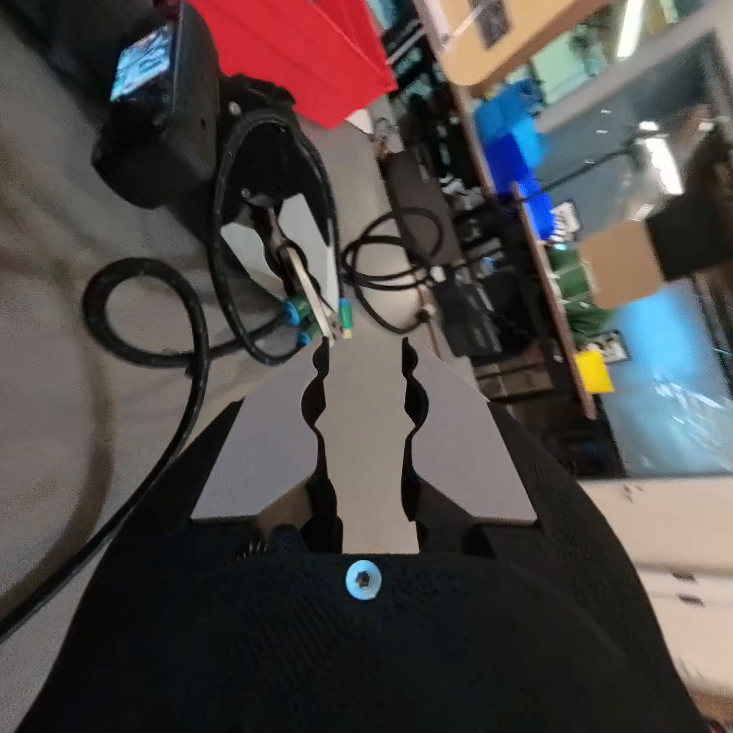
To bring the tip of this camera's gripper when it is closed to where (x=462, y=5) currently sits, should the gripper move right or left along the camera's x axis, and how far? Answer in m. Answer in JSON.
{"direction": "right", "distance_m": 0.133}

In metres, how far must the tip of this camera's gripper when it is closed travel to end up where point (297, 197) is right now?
0.123

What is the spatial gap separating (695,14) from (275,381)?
465.0cm

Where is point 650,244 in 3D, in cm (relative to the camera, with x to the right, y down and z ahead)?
(117.5, -50.3, 127.1)

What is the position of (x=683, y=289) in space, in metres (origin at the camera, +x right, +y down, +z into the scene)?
(2.926, -0.713, 2.835)

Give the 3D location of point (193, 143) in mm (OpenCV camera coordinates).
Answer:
(-66, -86, 118)

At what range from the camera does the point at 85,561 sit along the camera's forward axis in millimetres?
138

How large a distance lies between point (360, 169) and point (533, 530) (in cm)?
55.5

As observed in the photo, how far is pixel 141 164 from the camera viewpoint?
0.115 m

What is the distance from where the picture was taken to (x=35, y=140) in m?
0.168

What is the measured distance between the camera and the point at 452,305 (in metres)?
0.612

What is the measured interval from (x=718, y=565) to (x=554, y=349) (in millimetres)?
3467

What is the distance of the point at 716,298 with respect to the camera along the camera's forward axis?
2744 millimetres

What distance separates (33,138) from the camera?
16.8 centimetres

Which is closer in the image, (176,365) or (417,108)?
(176,365)

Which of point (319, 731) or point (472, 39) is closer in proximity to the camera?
point (319, 731)

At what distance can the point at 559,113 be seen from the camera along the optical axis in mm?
3095

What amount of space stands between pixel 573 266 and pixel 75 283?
1.832 m

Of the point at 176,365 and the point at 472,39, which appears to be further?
the point at 472,39

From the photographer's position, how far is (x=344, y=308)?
0.291 meters

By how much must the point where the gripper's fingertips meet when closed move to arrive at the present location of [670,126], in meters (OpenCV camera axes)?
(2.751, -2.161, 2.629)

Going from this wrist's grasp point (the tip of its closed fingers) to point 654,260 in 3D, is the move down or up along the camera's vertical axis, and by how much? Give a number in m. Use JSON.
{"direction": "up", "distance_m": 0.425}

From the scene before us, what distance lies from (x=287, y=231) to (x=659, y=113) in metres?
4.357

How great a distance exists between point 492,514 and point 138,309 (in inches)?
8.52

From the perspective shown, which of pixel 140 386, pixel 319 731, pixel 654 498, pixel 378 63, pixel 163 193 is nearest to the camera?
pixel 319 731

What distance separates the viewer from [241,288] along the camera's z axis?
0.827 ft

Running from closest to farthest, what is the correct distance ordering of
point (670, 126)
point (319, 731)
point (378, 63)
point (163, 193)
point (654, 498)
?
point (319, 731), point (163, 193), point (378, 63), point (670, 126), point (654, 498)
